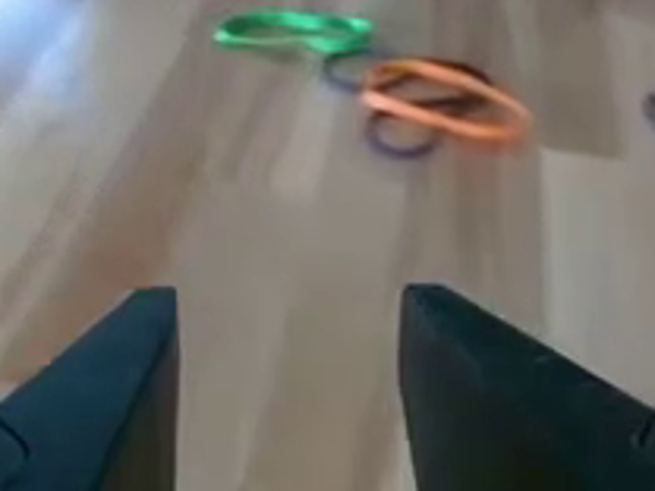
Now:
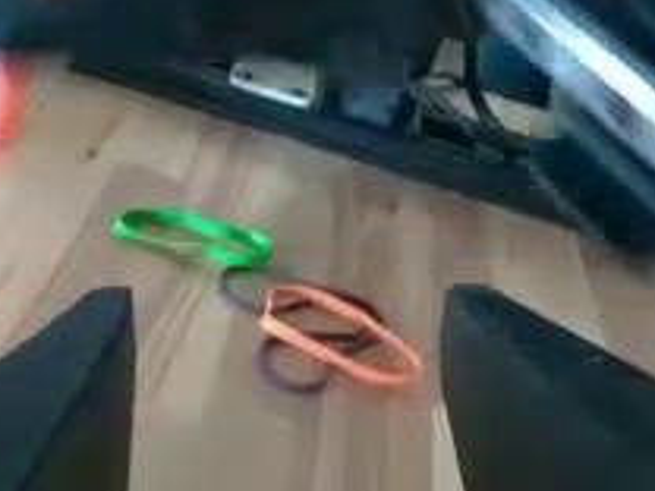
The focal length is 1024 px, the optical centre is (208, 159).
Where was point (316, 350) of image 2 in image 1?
[422, 117]
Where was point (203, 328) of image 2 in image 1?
[310, 110]
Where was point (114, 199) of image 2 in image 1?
[214, 10]
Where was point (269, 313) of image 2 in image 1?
[373, 89]
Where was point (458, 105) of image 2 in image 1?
out of view
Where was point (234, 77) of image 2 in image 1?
out of view
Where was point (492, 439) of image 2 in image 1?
on the gripper
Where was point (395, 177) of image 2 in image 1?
out of view
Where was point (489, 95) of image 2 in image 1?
out of view
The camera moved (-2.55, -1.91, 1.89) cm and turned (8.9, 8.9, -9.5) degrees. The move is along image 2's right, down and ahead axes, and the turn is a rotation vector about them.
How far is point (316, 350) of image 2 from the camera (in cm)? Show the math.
In image 1: (422, 117)
Lens distortion: small
Corrected for the turn = (422, 117) rotated by (-8.9, -8.9, 9.5) degrees = (252, 298)
Shift in x = 252 - 316 = -64 px
Pixels from centre = 252 - 208 = 44 px
Depth = (focal length * move right - pixels from centre * move ahead) / shift = (1024 * (-2.55) - 44 * 1.89) / (-64) = (-2611.2 - 83.16) / (-64) = -2694.36 / (-64) = 42.1 cm
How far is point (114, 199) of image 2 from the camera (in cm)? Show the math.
In image 1: (214, 10)
Lens distortion: small
Corrected for the turn = (214, 10) rotated by (-8.9, -8.9, 9.5) degrees = (66, 159)
Shift in x = 66 - 114 = -48 px
Pixels from centre = 66 - 208 = -142 px
Depth = (focal length * move right - pixels from centre * move ahead) / shift = (1024 * (-2.55) - (-142) * 1.89) / (-48) = (-2611.2 - (-268.38)) / (-48) = -2342.82 / (-48) = 48.8 cm
